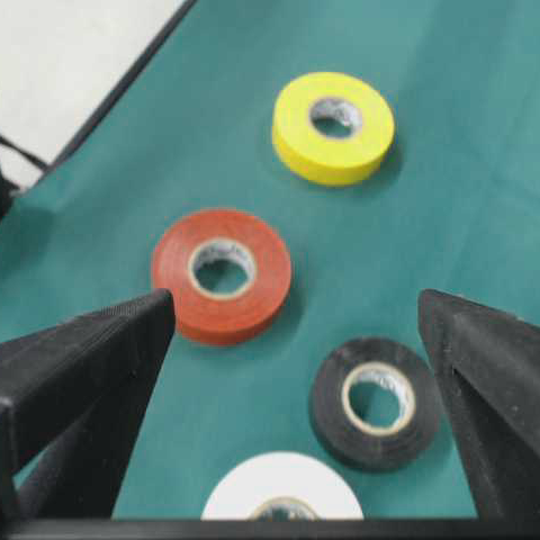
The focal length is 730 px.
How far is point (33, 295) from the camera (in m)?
0.373
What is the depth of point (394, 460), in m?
0.345
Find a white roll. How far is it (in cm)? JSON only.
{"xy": [281, 495], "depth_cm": 33.1}
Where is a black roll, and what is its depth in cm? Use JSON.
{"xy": [375, 402], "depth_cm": 37.6}
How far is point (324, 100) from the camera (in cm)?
44.0
